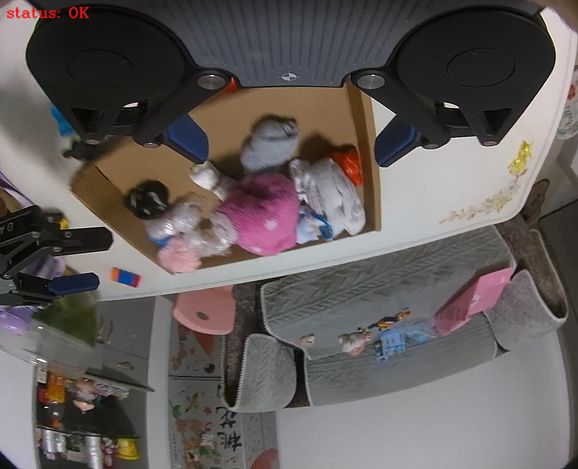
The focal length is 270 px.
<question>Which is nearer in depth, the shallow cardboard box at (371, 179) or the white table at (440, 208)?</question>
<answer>the shallow cardboard box</answer>
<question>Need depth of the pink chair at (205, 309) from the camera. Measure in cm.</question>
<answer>85.8 centimeters</answer>
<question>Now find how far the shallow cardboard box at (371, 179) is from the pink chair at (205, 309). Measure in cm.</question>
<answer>77.5 centimeters</answer>
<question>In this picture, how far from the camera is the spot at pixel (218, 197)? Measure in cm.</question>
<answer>33.8 centimeters</answer>
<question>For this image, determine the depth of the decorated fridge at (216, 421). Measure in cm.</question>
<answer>106.0 centimeters</answer>
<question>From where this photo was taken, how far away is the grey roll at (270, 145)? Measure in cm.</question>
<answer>24.0 centimeters</answer>
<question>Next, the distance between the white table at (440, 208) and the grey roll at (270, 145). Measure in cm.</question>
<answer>30.8 centimeters</answer>
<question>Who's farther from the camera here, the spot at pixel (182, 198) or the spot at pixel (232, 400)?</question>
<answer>the spot at pixel (232, 400)</answer>
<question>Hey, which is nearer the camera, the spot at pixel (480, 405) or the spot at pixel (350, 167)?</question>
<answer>the spot at pixel (350, 167)</answer>
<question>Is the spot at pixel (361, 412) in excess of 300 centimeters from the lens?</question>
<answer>no</answer>
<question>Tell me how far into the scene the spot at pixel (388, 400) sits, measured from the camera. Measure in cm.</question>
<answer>126.1 centimeters</answer>
